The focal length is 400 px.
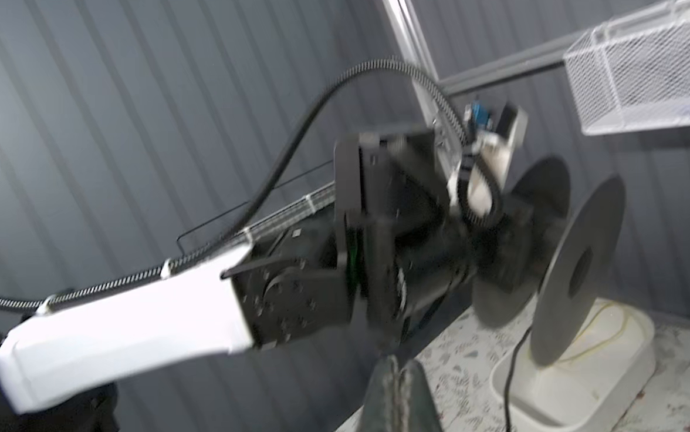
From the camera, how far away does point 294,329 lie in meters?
0.281

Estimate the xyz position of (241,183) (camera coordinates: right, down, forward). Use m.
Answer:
(-0.185, -0.062, 0.760)

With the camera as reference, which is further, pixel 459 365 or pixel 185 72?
pixel 459 365

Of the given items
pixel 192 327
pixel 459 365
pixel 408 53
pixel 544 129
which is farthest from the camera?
pixel 408 53

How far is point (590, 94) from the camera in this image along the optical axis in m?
0.454

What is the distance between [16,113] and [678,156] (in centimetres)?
96.5

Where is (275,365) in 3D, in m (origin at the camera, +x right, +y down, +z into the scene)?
(-0.122, 0.255, 0.811)

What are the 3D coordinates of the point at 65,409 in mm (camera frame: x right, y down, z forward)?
(-214, 138, 369)

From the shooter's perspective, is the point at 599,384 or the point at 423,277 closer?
the point at 423,277

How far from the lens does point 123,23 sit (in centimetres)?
66.6

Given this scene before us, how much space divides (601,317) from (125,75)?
2.842 feet

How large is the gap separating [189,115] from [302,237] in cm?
51.1

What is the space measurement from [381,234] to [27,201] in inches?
24.13

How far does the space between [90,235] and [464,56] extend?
727 mm

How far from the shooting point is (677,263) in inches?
23.22

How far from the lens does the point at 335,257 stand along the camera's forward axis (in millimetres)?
291

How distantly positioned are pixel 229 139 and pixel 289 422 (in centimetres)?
51.2

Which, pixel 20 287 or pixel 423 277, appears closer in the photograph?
pixel 423 277

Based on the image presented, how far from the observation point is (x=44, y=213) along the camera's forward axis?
65.5 centimetres

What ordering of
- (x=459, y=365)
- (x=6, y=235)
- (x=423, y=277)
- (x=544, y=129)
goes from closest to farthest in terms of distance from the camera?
(x=423, y=277), (x=6, y=235), (x=544, y=129), (x=459, y=365)

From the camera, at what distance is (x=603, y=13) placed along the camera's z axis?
0.501 m

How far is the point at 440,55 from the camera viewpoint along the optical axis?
2.742 ft

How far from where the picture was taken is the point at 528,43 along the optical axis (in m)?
0.632
